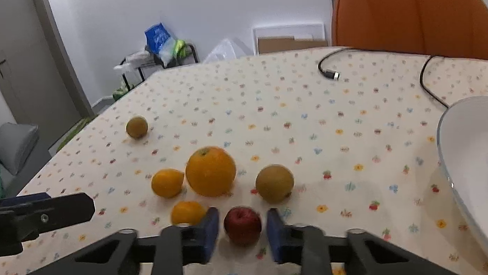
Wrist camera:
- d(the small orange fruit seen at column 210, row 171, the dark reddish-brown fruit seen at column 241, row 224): 5.0 cm
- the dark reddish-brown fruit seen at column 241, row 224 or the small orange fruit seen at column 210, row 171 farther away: The small orange fruit
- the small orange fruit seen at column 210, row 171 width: 3.8 cm
